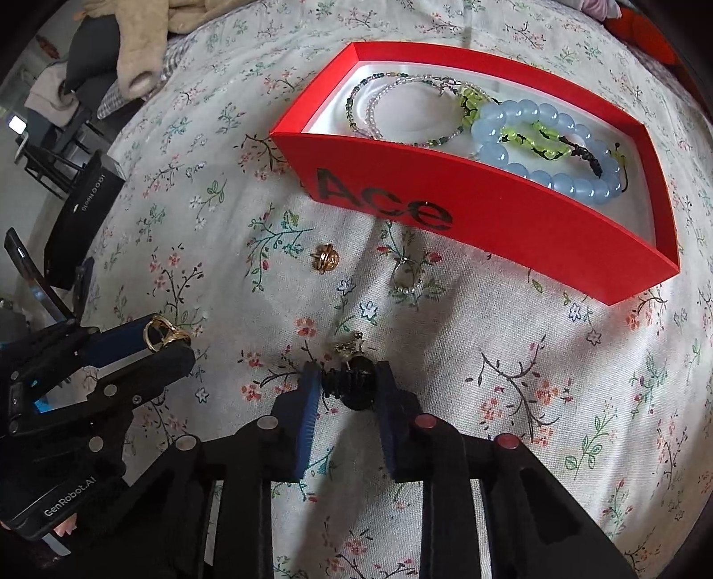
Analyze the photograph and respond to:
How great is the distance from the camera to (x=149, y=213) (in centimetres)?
18.6

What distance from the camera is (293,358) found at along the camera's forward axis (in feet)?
0.441

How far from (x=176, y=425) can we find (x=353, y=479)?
0.377 ft

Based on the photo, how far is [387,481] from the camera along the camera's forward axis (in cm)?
9.8

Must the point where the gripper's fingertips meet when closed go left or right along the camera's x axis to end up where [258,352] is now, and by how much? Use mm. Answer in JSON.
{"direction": "left", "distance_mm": 49}

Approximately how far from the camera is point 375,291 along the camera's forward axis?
0.135 meters

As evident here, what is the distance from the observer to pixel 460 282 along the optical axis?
11.8 cm

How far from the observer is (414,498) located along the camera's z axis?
0.093 metres

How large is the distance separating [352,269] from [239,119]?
18.1cm

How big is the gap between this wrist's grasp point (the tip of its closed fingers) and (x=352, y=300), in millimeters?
38

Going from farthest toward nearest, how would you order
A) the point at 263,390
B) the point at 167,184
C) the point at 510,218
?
the point at 167,184 > the point at 263,390 > the point at 510,218

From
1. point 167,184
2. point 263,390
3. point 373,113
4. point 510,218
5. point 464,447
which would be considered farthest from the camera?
point 167,184

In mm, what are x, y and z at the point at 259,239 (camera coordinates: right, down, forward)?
(-53, -37, 155)

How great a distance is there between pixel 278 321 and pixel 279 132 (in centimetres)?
9.3

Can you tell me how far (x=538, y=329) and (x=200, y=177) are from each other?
0.244m

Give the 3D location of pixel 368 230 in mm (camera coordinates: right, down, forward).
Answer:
(10, -38, 143)

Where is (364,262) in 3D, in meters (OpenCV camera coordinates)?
(0.008, -0.020, 0.140)

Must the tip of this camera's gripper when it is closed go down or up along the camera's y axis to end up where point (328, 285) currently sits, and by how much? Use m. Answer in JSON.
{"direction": "up", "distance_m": 0.044}

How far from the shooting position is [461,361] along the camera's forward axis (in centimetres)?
10.8

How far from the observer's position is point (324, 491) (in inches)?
4.41

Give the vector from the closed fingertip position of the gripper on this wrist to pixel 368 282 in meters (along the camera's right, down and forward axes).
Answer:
(0.009, -0.046, 0.007)

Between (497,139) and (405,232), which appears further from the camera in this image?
(405,232)

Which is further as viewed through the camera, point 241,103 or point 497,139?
point 241,103

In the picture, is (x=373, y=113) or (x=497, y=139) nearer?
(x=497, y=139)

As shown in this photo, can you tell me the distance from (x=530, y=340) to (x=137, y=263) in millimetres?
271

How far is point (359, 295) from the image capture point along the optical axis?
0.446ft

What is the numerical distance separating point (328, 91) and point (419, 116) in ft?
0.163
